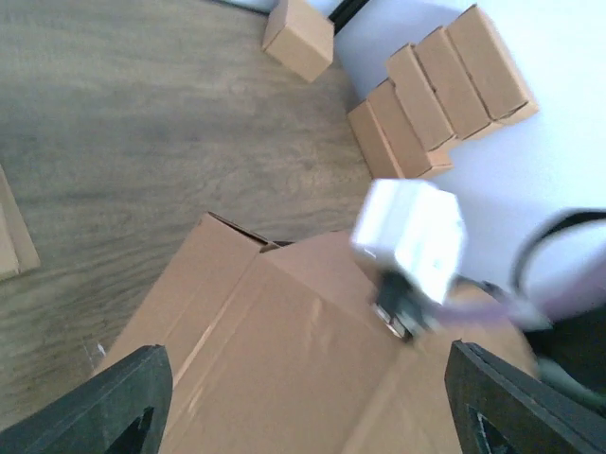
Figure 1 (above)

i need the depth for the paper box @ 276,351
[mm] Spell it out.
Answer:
one hundred seventy-seven millimetres
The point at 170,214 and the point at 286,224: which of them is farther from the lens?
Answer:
the point at 286,224
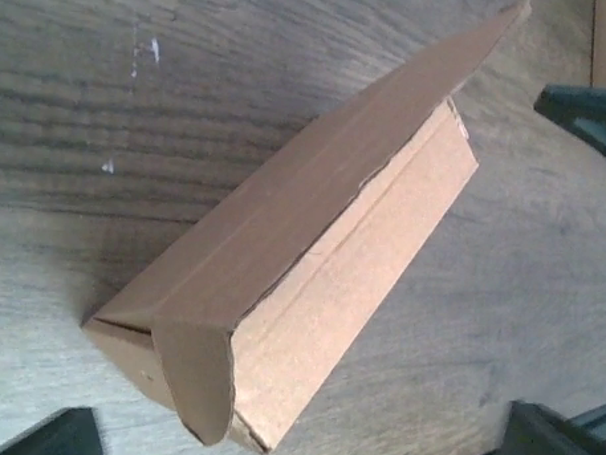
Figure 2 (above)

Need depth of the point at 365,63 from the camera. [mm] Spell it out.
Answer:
three hundred fifty-two millimetres
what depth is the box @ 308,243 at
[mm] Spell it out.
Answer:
one hundred twenty-eight millimetres
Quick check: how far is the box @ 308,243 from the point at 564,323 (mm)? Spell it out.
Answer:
four hundred ninety-three millimetres
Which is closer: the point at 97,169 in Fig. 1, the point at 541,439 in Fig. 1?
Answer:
the point at 541,439 in Fig. 1
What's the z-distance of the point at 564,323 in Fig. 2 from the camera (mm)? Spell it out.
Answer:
five hundred thirty-one millimetres
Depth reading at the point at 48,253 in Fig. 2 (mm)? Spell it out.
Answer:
two hundred nineteen millimetres
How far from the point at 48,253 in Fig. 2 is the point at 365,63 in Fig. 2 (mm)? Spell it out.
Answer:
two hundred thirty-four millimetres
